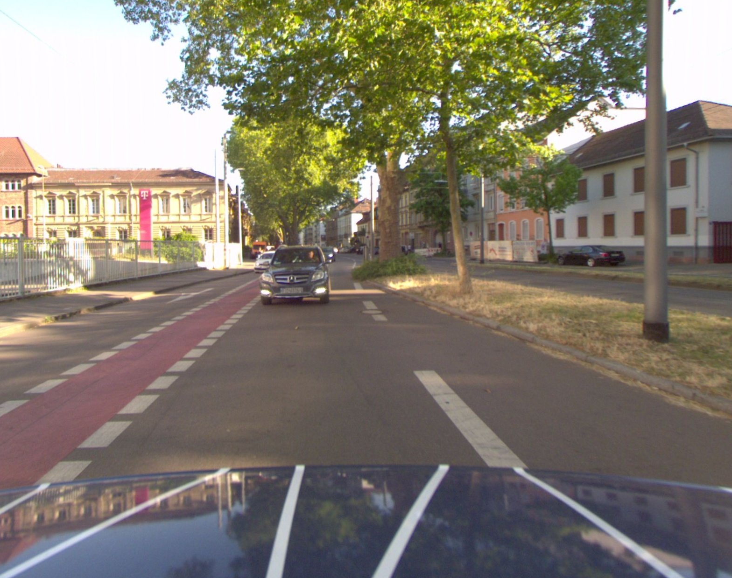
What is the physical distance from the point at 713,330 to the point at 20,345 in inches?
478

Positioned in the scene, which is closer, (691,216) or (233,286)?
(233,286)

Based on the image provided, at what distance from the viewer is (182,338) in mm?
7802

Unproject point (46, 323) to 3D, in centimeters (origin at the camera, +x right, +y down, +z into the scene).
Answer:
(-750, 84, 897)

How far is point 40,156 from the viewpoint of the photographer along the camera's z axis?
172 ft

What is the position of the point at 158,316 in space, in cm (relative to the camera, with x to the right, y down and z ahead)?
(-545, 73, 1039)

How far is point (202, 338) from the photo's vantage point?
765cm

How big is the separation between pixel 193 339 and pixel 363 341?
3.16m

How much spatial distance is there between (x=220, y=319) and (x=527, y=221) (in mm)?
43817

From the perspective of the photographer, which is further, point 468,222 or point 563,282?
point 468,222

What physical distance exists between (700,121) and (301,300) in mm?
34002

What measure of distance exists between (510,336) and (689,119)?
115 feet

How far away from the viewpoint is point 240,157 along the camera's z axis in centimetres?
5991

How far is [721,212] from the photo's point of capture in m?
30.2

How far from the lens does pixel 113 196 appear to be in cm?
4948

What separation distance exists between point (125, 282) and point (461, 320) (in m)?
15.5

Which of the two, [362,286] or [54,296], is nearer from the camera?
[54,296]

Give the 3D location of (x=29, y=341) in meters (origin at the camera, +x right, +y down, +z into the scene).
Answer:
(-6.69, 1.07, 7.57)

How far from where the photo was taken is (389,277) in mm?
17923

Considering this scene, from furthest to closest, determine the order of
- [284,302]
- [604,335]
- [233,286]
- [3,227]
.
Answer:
[3,227], [233,286], [284,302], [604,335]

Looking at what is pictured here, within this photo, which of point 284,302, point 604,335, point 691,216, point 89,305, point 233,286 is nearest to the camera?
point 604,335

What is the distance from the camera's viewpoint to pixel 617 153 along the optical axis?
119 feet

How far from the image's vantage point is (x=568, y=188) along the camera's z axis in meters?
34.0
